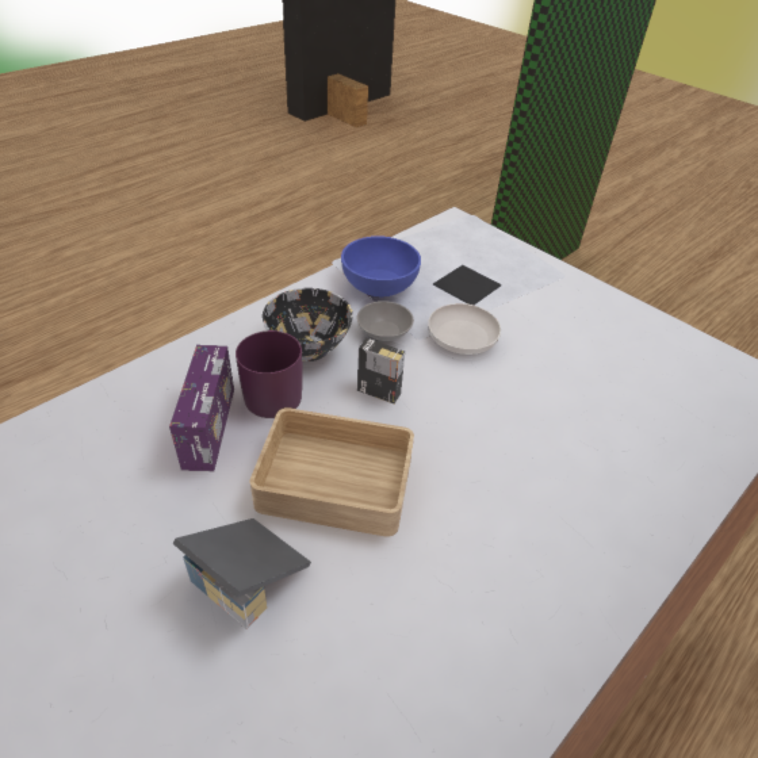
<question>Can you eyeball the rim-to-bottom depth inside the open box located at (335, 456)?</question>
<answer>5.0 cm.</answer>
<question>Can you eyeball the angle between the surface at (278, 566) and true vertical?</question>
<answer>51°.</answer>
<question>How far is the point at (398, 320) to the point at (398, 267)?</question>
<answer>16.5 cm.</answer>
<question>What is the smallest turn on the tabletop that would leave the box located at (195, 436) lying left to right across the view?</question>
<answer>90°.</answer>
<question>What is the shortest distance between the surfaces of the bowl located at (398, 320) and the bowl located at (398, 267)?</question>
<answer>2.3 cm.</answer>
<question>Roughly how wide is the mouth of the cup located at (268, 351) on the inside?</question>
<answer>9.6 cm.</answer>
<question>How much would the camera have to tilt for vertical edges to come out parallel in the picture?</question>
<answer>44°.</answer>
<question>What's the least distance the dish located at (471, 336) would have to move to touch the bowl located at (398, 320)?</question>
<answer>2.6 cm.</answer>
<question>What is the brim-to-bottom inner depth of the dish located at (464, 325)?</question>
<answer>2.5 cm.</answer>
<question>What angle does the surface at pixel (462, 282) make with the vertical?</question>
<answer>90°.</answer>
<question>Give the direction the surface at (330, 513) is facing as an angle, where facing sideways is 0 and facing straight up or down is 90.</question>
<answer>0°.</answer>
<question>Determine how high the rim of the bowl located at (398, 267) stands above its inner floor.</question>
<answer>5.8 cm.</answer>
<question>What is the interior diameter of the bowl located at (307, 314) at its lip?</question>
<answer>14.5 cm.</answer>
